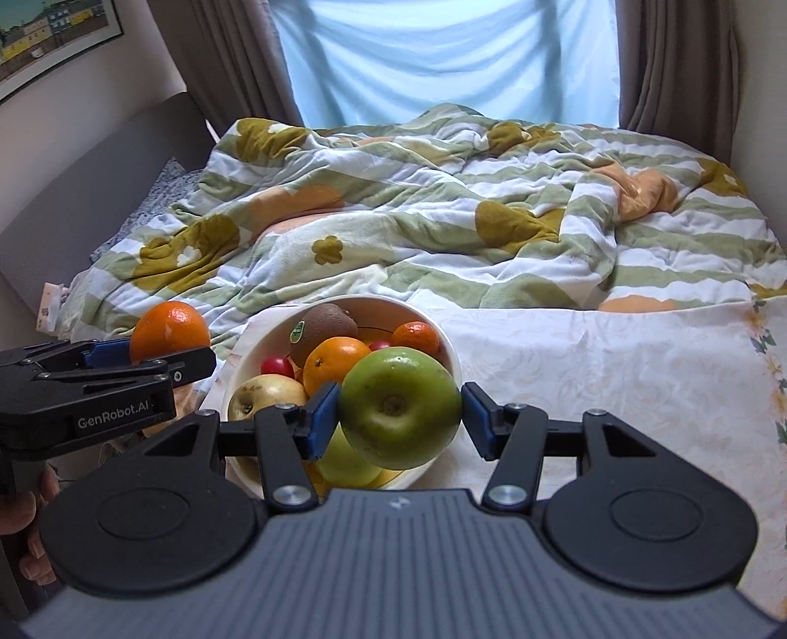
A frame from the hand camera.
If something were placed exactly halfway between the green apple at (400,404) and the orange at (170,327), would it appear to the left of the green apple?
yes
Which side of the orange at (170,327) would I tap, left or right as seen in the image, to move it farther from the green apple?
right
To move the red fruit at (274,364) away from the middle of the image, do I slide it left or right?
left
